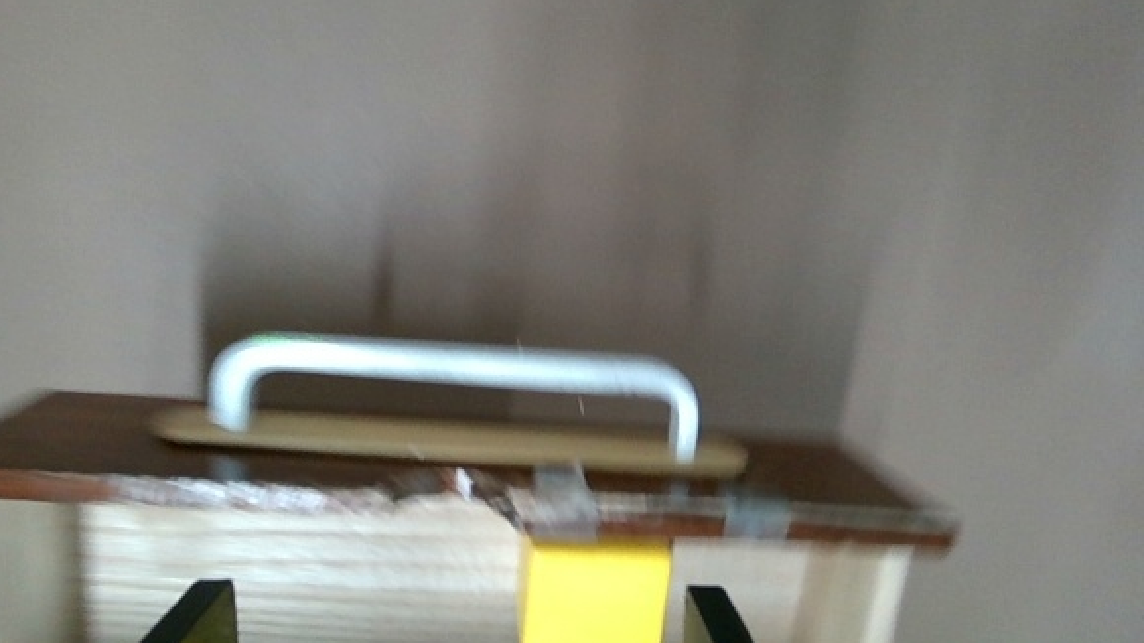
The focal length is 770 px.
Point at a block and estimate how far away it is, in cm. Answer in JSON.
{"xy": [596, 604], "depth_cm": 28.1}
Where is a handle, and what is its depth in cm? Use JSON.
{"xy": [452, 371], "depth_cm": 27.9}
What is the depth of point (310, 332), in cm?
41.4
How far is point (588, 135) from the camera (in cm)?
39.3
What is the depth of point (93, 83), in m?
0.376
